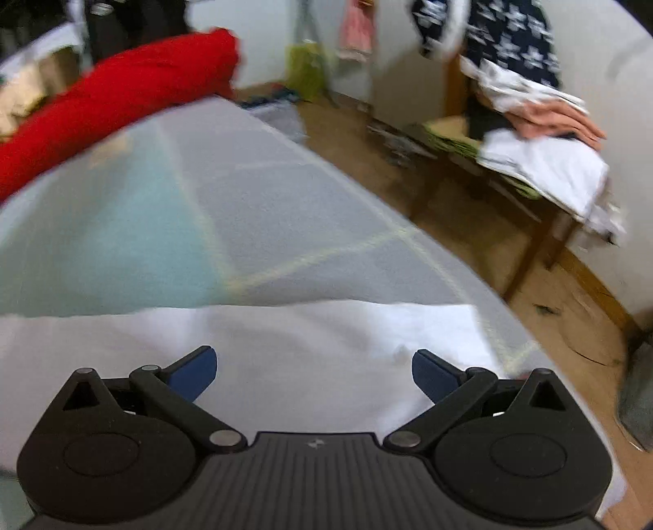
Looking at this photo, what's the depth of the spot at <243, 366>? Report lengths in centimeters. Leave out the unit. 16
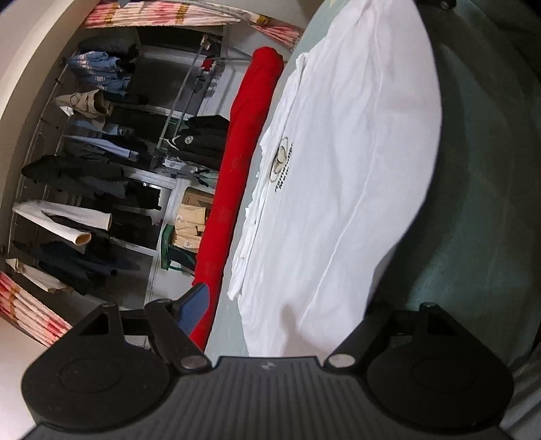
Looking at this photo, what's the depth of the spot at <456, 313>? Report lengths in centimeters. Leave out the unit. 8
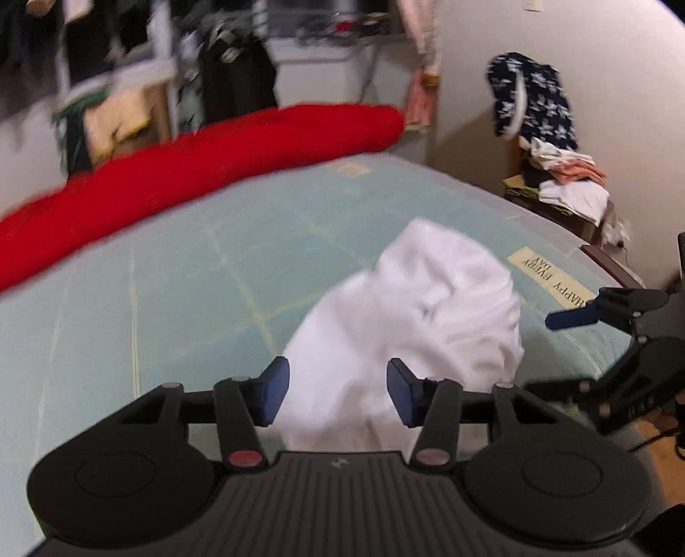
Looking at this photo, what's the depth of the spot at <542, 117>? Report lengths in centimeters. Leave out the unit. 90
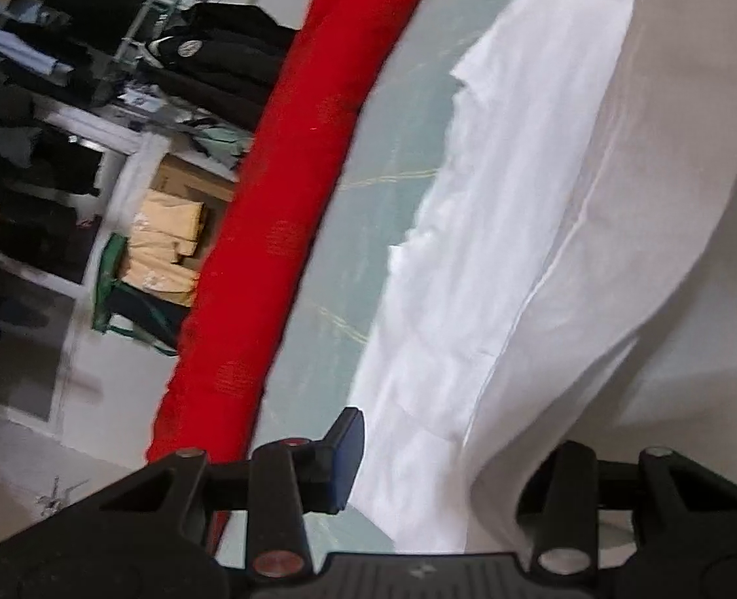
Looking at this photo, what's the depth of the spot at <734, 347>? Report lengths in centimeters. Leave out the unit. 13
